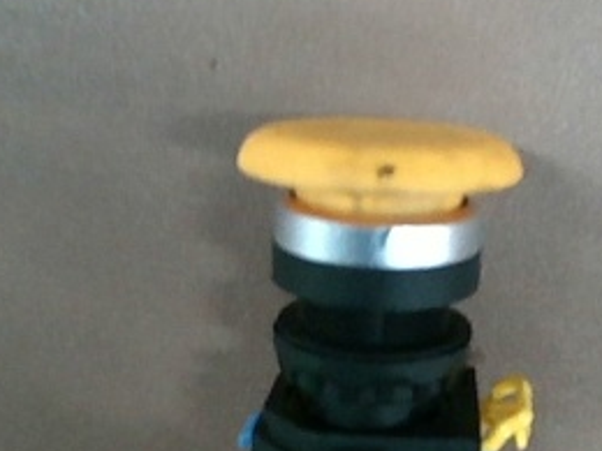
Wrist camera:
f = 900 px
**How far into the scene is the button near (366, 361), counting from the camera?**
Its depth is about 116 millimeters.

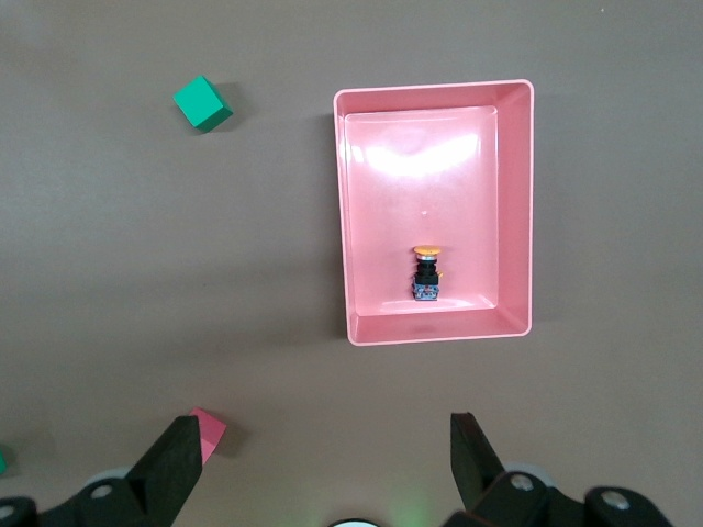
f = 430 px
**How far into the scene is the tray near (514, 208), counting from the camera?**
Its depth is about 577 millimeters.

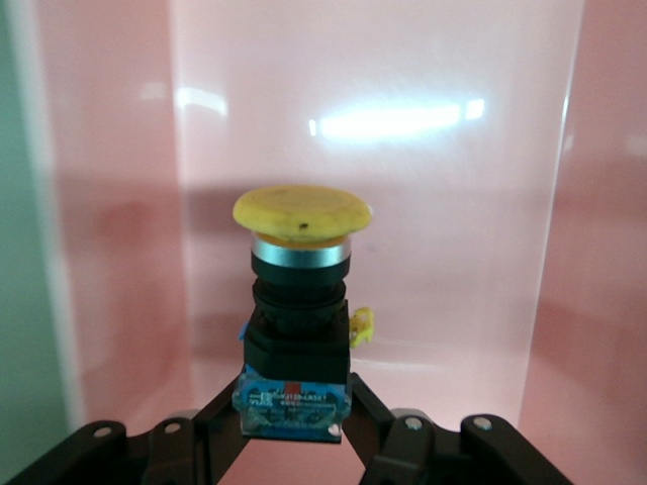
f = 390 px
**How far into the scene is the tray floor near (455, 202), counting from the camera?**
Its depth is about 229 millimeters.

